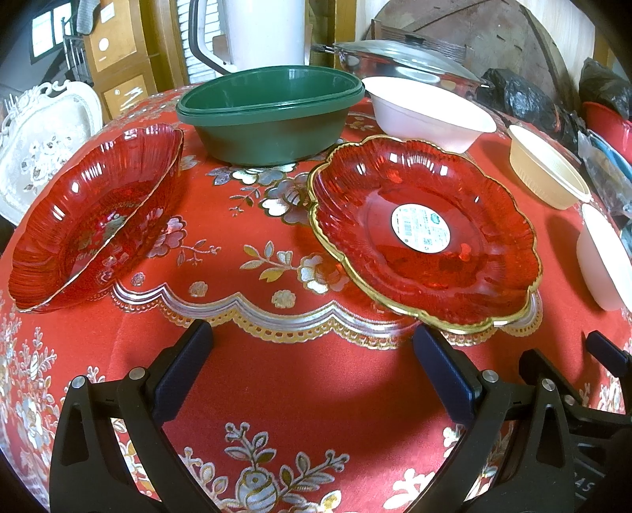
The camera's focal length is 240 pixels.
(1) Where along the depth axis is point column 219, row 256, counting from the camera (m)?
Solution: That's 0.138 m.
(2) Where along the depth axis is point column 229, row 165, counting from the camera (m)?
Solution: That's 0.193 m.
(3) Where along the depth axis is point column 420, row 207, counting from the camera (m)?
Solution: That's 0.160 m.
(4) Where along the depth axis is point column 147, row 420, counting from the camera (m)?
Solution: That's 0.043 m.
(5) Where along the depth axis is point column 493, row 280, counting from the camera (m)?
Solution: That's 0.120 m.
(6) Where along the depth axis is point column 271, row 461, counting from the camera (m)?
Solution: That's 0.076 m.
